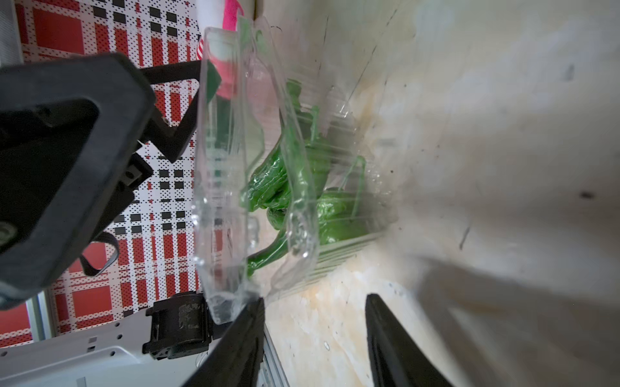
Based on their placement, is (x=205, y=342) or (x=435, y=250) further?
(x=205, y=342)

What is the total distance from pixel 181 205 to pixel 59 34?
42.0 cm

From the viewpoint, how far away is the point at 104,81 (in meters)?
0.068

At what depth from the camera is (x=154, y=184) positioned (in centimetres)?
58.7

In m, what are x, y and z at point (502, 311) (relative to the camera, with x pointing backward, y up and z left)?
(-0.072, -0.038, -0.064)

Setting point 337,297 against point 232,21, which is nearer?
point 337,297

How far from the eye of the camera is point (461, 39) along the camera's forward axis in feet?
0.257

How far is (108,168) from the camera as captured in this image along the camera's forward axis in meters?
0.074

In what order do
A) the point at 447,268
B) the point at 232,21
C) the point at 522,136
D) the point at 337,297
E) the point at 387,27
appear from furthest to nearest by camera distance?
the point at 232,21, the point at 337,297, the point at 387,27, the point at 447,268, the point at 522,136

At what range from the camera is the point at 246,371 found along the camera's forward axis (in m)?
0.078

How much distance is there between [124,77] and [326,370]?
8.33 inches

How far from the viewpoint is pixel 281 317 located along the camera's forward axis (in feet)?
0.878

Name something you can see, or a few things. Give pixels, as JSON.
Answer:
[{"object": "clear lid", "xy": [228, 161]}]

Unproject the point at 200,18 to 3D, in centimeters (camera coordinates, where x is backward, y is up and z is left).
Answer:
(-30.9, 22.9, 15.8)

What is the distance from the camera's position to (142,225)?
0.589 m

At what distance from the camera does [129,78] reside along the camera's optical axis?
6.9cm

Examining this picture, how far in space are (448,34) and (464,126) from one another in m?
0.034

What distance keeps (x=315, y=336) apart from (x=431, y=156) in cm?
17.2
